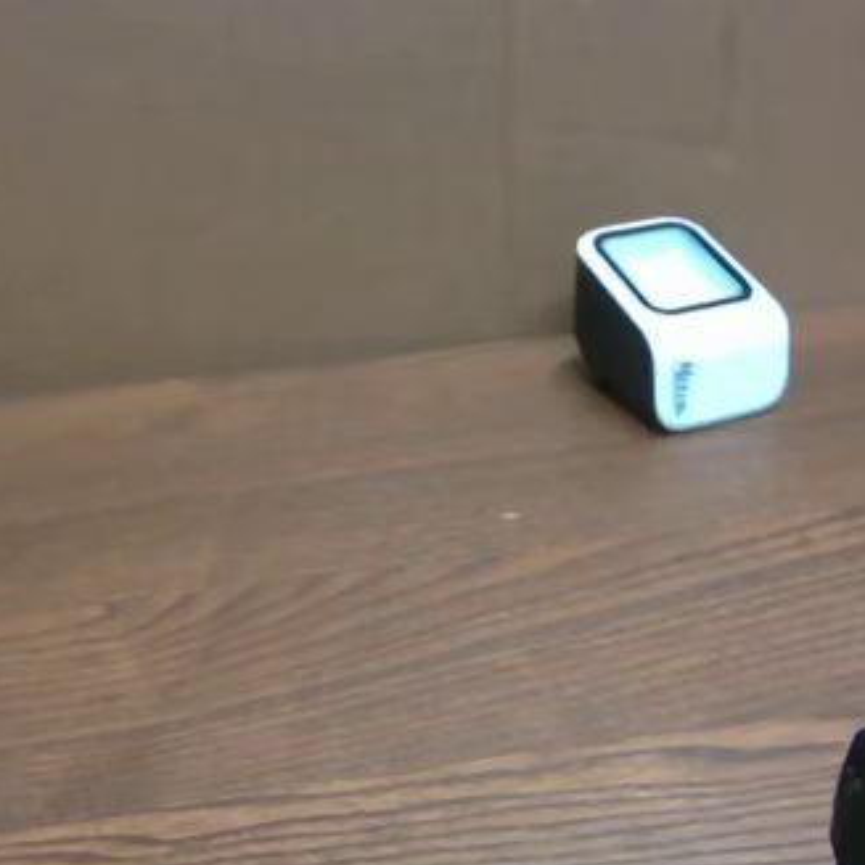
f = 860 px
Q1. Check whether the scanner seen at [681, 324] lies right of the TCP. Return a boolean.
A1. True

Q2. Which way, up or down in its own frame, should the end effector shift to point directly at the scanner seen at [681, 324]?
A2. Down

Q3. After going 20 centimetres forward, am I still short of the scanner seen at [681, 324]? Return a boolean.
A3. True

